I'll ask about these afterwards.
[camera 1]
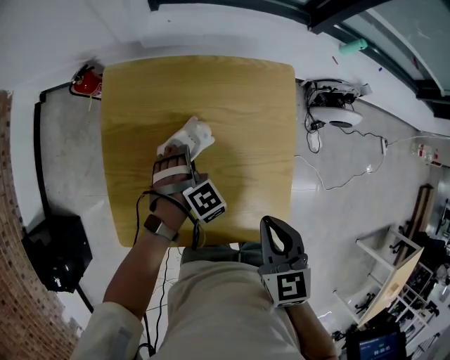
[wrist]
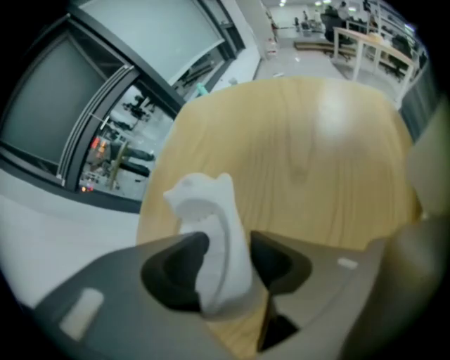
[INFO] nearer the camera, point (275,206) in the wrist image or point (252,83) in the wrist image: Point (275,206) in the wrist image.
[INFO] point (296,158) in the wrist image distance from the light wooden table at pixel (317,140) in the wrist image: 0.040 metres.
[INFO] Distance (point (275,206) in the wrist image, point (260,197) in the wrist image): 0.019 metres.
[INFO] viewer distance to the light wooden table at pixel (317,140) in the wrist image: 0.106 metres.
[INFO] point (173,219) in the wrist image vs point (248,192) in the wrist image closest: Point (248,192) in the wrist image.
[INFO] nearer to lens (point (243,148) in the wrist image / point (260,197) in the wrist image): Point (260,197) in the wrist image.
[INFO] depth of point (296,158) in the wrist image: 0.113 metres.
